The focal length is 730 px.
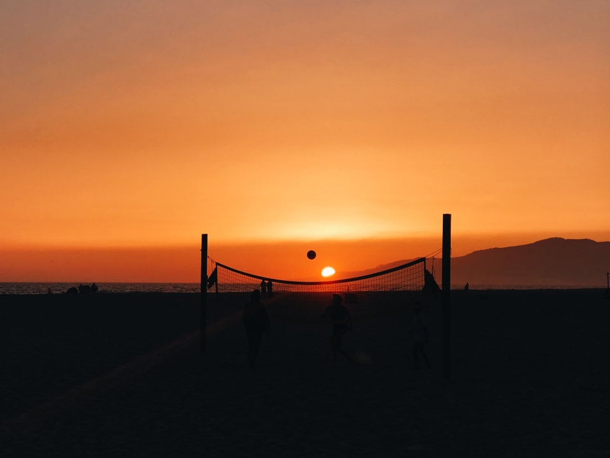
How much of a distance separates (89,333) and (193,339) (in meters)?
4.70

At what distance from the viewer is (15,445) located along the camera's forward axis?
9453mm

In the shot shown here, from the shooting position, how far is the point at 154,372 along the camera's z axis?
16685 millimetres

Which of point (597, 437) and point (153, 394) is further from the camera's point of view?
point (153, 394)

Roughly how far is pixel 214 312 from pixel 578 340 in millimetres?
23442

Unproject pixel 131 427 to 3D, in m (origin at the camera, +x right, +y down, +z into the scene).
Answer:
(-2.54, 2.91, 10.67)

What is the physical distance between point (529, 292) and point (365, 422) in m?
61.9

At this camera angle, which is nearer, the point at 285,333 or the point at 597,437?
the point at 597,437

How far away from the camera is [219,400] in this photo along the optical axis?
42.7ft

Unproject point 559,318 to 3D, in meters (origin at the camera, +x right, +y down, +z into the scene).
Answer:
(11.35, 4.01, 32.80)

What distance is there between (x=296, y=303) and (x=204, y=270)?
36.9m

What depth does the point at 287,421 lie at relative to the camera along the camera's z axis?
36.6ft

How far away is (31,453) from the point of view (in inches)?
355

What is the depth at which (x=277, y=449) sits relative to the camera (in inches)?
365

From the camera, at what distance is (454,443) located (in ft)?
31.1

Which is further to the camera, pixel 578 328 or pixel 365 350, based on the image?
pixel 578 328

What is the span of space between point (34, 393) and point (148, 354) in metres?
6.74

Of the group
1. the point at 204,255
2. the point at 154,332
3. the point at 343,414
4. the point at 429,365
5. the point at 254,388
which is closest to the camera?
the point at 343,414

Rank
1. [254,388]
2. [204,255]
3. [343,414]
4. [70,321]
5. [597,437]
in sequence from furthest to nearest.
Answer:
[70,321], [204,255], [254,388], [343,414], [597,437]

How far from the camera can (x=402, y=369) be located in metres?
17.1

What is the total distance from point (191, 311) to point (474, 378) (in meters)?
28.3

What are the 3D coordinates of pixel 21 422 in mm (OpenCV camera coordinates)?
(-4264, 2915, 10938)

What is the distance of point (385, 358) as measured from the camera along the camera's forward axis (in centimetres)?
1960
